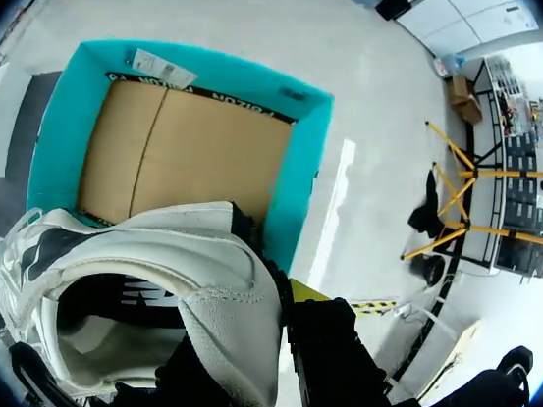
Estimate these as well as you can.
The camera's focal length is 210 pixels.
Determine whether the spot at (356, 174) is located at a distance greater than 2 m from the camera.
no
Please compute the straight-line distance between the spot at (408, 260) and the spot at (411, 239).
approx. 0.19 m
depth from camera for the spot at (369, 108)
approx. 1.31 m
